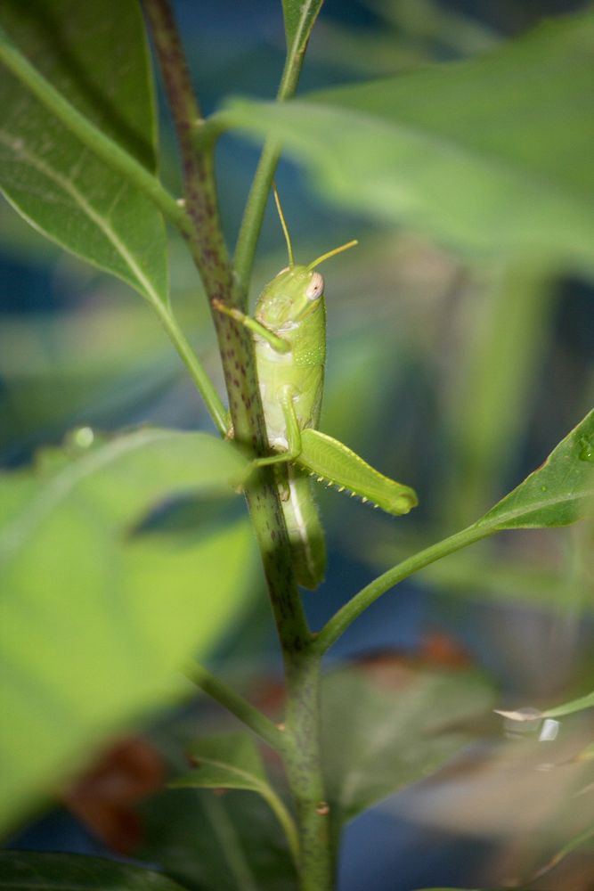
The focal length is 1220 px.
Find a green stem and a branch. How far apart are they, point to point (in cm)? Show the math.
Green stem: pixel (265, 177), depth ≈ 14.8 cm
Branch: pixel (394, 580), depth ≈ 15.3 cm
Difference across the image ≈ 5.2 cm
Depth difference = 15.3 − 14.8 = 0.5 cm
Distance = √(difference across the image² + depth difference²) = √(5.2² + 0.5²) = 5.2 cm
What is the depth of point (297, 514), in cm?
21.2
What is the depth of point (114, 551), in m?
0.12
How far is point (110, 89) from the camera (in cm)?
15.8
